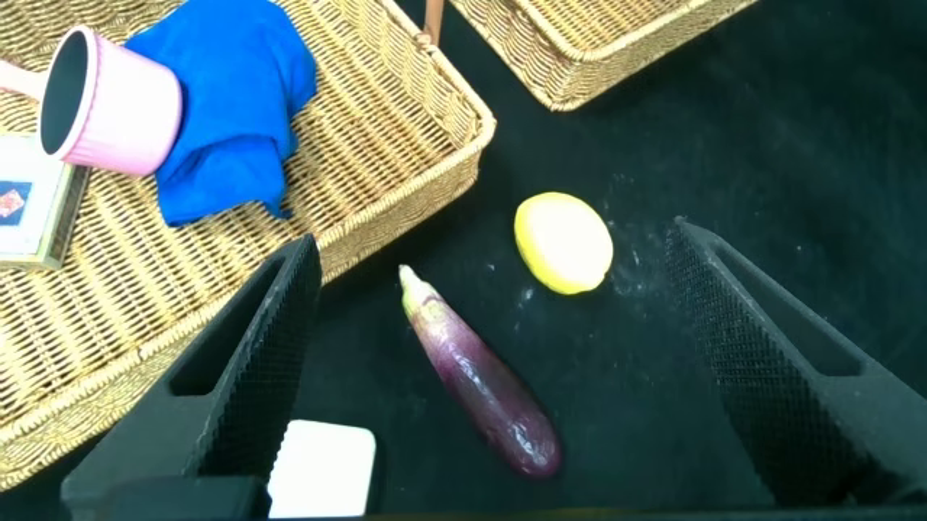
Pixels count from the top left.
### Tell me the distance between the camera and the eggplant at <484, 385>.
Its depth is about 30.3 cm.

### I'd like to know the width of the eggplant at <484, 385>.
Maybe 3.8 cm.

### In the real world, how long is the eggplant at <484, 385>?
I'd say 16.9 cm.

